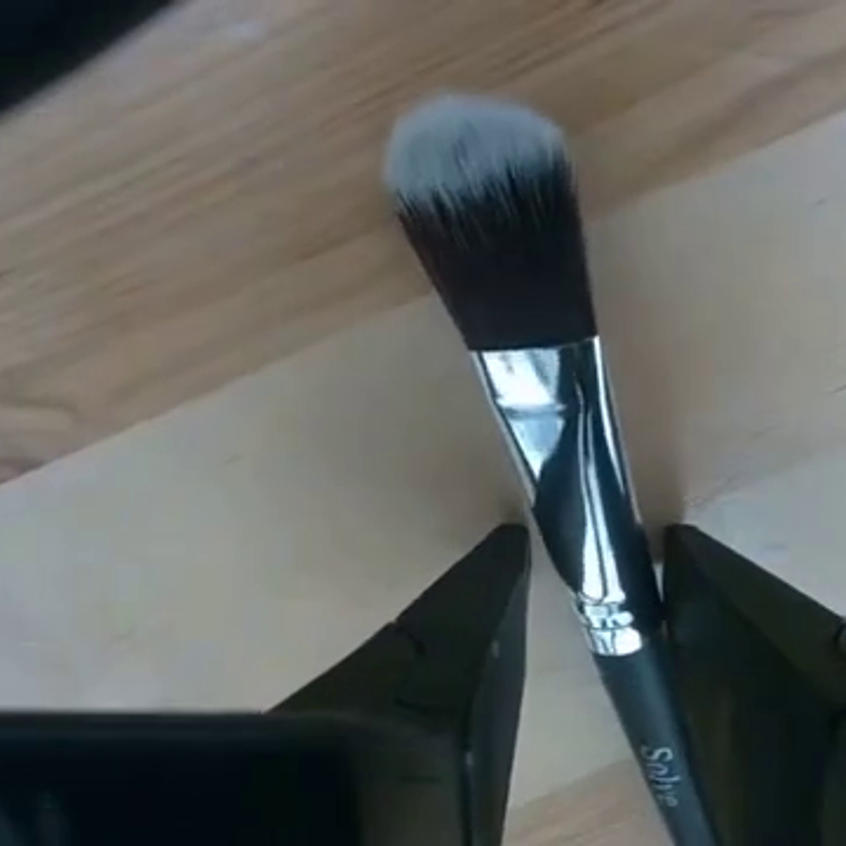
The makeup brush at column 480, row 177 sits 2.8 in from the camera.
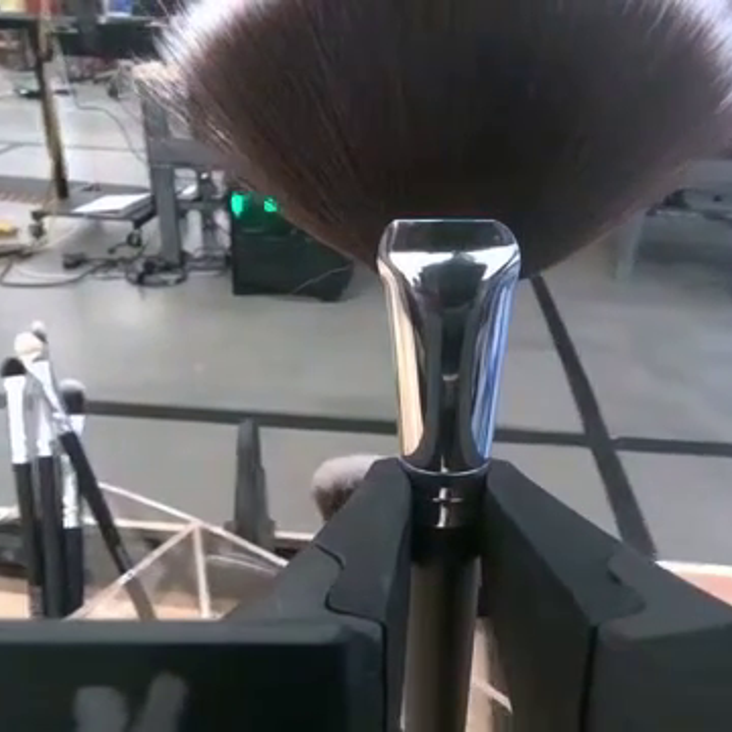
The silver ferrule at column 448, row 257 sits 3.4 in from the camera.
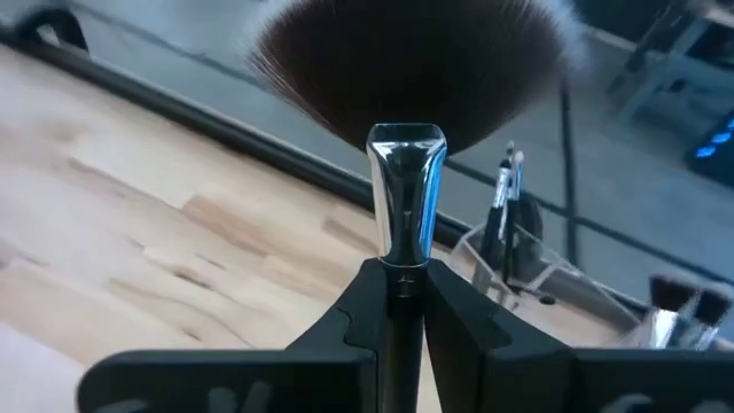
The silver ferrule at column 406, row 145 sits 3.4 in from the camera.
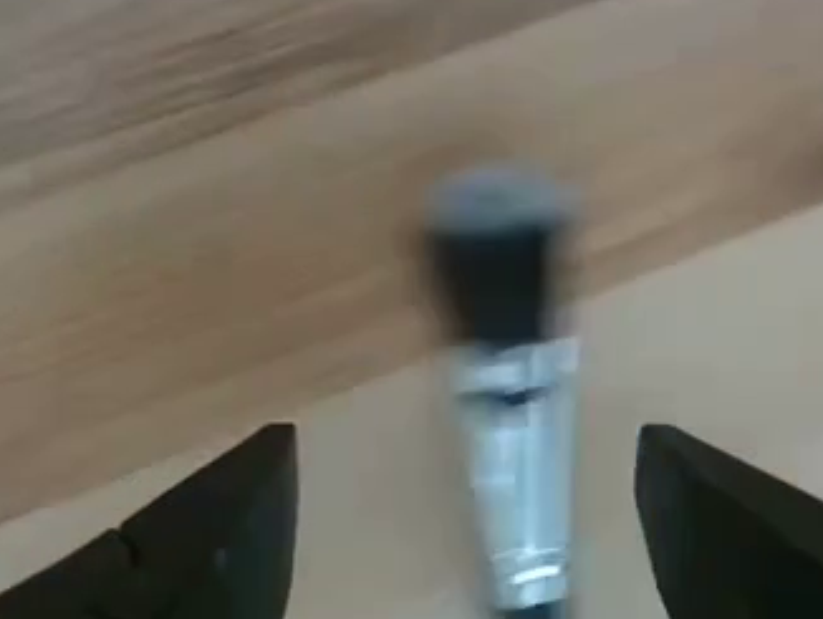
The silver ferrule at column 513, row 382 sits 5.4 in from the camera.
